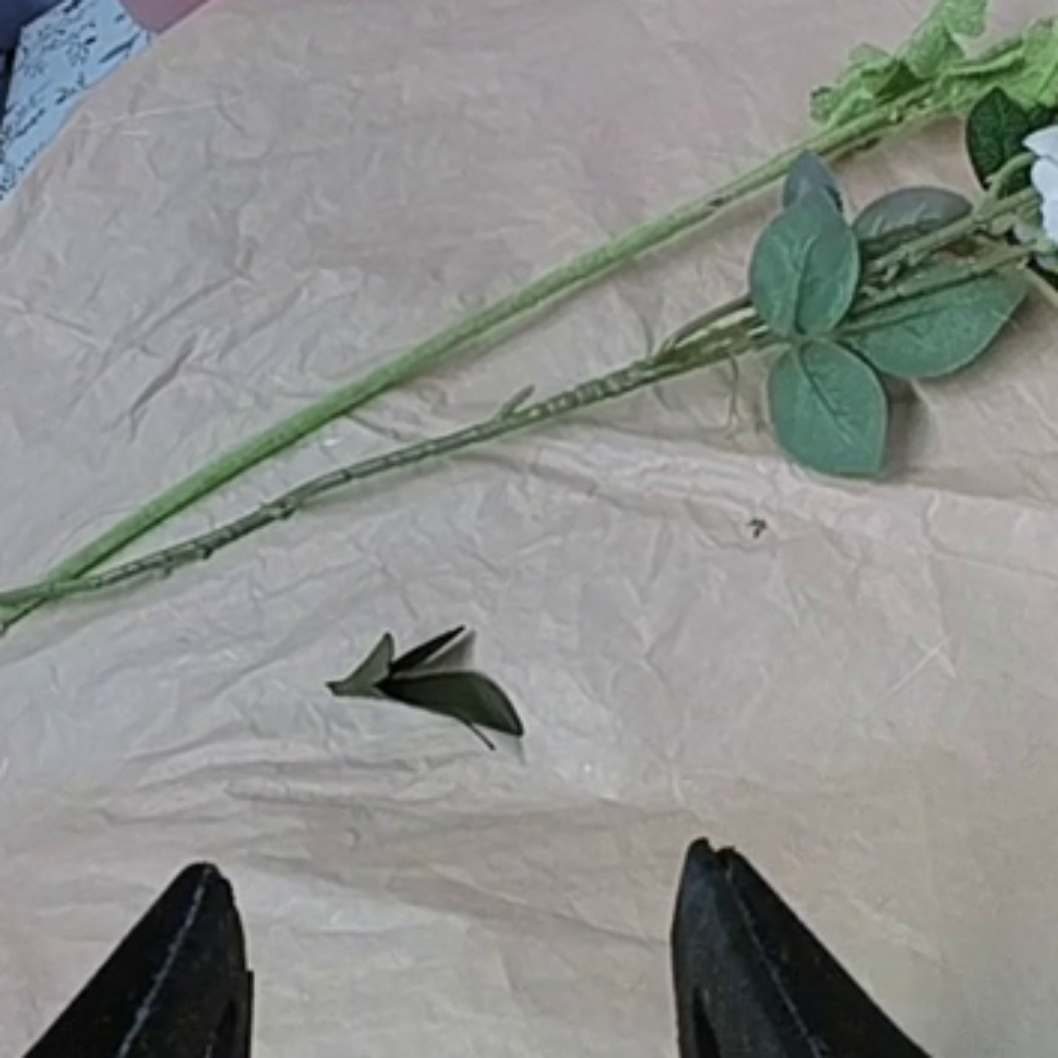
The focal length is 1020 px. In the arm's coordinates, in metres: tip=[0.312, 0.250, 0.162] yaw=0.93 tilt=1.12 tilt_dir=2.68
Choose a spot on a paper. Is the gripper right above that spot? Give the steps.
Paper: at (1023, 703)
Where the gripper would land: (646, 962)
Offset right in the picture ~ 0.090 m
Offset up in the picture ~ 0.048 m
Picture right, in the arm's axes = (cos(yaw), sin(yaw)) = (cos(0.93), sin(0.93)) = (0.598, 0.802)
Picture up, in the arm's axes = (-sin(yaw), cos(yaw)) = (-0.802, 0.598)
Move = offset right * picture right + offset up * picture up = 0.090 * (0.598, 0.802) + 0.048 * (-0.802, 0.598) = (0.015, 0.101) m
New position = tip + move = (0.312, 0.250) + (0.015, 0.101) = (0.327, 0.351) m
Distance to move = sqrt(0.015**2 + 0.101**2) = 0.102 m
Lined up (within 0.02 m)? 0.102 >= 0.02, so no
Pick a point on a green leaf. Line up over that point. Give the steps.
Green leaf: at (823, 393)
Where the gripper would land: (646, 962)
Offset right in the picture ~ 0.059 m
Offset up in the picture ~ 0.142 m
Picture right, in the arm's axes = (cos(yaw), sin(yaw)) = (cos(0.93), sin(0.93)) = (0.598, 0.802)
Picture up, in the arm's axes = (-sin(yaw), cos(yaw)) = (-0.802, 0.598)
Move = offset right * picture right + offset up * picture up = 0.059 * (0.598, 0.802) + 0.142 * (-0.802, 0.598) = (-0.079, 0.132) m
New position = tip + move = (0.312, 0.250) + (-0.079, 0.132) = (0.233, 0.382) m
Distance to move = sqrt((-0.079)**2 + 0.132**2) = 0.154 m
Lined up before the move (within 0.02 m)? 0.154 >= 0.02, so no
